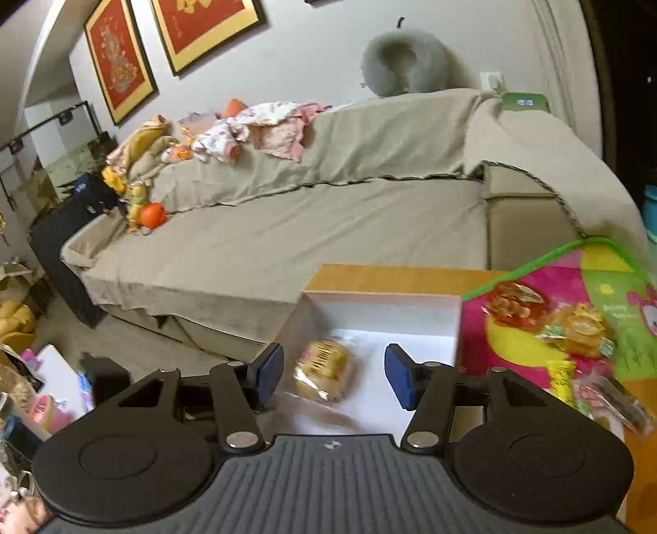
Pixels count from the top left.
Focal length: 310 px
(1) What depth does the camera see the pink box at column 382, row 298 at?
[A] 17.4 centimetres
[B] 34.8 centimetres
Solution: B
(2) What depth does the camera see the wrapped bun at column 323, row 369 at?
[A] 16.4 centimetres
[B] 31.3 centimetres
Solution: B
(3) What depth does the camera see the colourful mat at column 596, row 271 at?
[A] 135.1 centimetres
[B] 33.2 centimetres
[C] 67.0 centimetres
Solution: B
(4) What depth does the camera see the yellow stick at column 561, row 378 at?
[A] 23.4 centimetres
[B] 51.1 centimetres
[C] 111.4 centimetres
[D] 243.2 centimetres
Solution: A
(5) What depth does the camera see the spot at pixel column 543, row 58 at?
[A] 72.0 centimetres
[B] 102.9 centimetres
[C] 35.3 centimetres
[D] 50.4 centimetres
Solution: D
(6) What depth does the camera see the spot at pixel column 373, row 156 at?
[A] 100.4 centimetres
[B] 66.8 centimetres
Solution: A
